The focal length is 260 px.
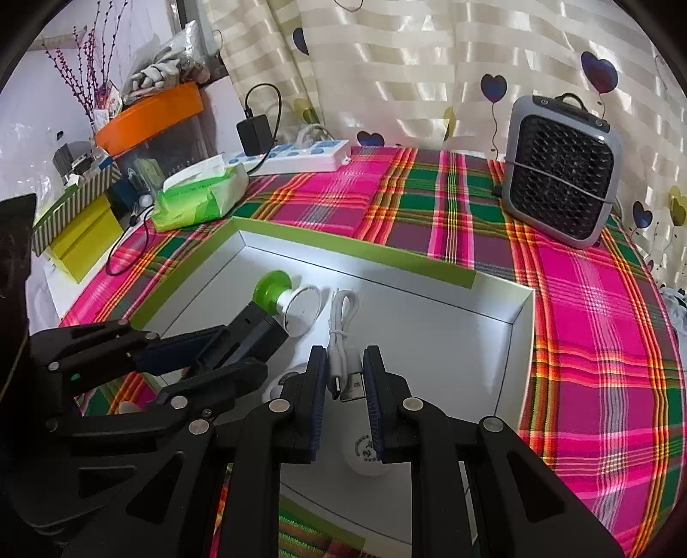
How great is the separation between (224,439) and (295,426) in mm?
23

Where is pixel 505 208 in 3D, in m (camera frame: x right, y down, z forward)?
(0.169, -0.082, 0.227)

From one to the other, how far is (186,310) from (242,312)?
10.3 centimetres

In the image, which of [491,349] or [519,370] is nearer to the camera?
[519,370]

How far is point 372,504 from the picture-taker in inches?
3.68

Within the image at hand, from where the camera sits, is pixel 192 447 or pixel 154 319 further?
pixel 154 319

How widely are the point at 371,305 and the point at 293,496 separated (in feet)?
0.412

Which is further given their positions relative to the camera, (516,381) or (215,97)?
(215,97)

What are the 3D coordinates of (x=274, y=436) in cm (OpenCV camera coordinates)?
(-2.0, 4.3, 6.6)

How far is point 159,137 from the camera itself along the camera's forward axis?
36.3 centimetres

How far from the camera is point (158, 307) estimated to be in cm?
17.2

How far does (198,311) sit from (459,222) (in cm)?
24.5

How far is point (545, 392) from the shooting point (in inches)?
4.40

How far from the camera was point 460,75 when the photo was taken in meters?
0.239

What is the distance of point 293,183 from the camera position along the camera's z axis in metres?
0.331

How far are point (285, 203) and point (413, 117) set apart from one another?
241 mm

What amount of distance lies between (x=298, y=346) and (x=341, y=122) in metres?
0.379

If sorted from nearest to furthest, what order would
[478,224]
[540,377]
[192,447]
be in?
[192,447], [540,377], [478,224]

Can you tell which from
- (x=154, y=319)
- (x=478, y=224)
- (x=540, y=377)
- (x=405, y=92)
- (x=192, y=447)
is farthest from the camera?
(x=405, y=92)

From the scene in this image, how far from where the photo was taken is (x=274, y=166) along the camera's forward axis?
36.1 cm

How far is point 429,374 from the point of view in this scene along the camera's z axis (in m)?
0.136

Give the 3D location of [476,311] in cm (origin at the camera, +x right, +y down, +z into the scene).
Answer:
(8.6, 1.5, 15.3)

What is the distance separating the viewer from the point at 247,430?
0.065 meters
